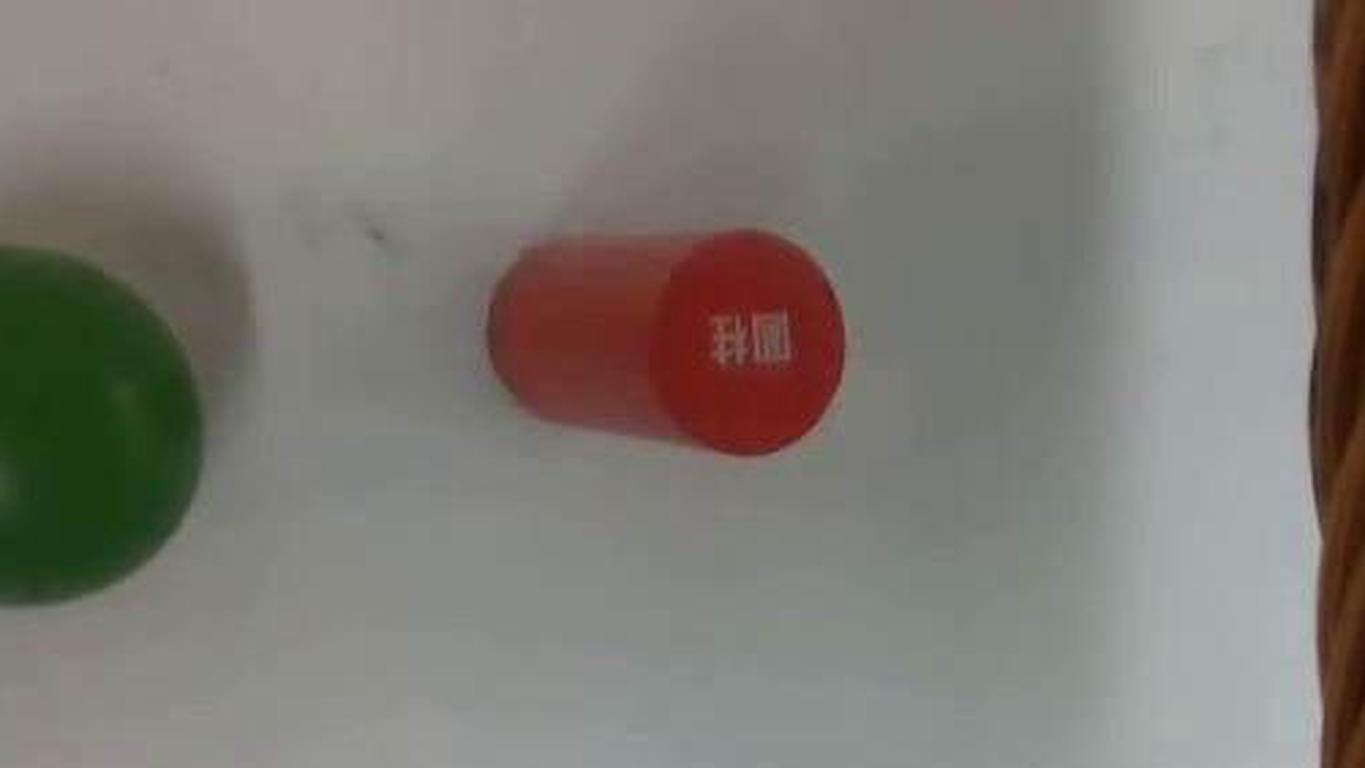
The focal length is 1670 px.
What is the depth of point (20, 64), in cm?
22.7
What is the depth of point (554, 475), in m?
0.272
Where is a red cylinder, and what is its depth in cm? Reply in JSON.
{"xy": [666, 344], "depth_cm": 21.5}
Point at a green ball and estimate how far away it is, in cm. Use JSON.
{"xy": [50, 423], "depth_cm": 19.6}
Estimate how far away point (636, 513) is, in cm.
28.0
